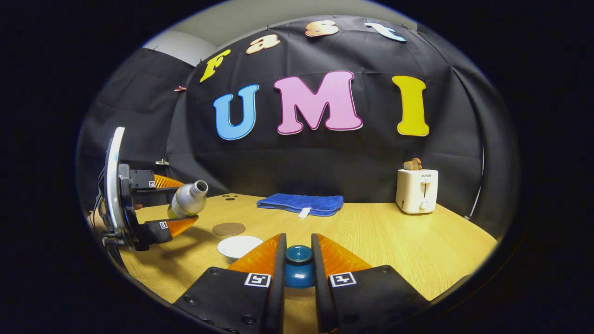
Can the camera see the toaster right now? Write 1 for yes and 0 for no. 1
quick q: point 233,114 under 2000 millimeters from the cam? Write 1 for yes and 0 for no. 1
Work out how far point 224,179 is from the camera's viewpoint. 872 millimeters
